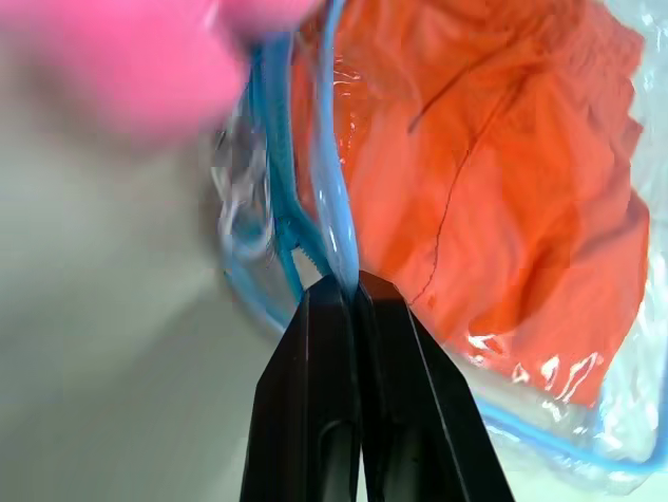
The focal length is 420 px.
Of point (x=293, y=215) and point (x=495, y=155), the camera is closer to point (x=293, y=215).
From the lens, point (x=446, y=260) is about 0.130 m away.
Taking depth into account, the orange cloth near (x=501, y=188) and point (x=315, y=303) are 0.105 m apart.
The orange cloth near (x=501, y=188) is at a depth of 0.150 m.
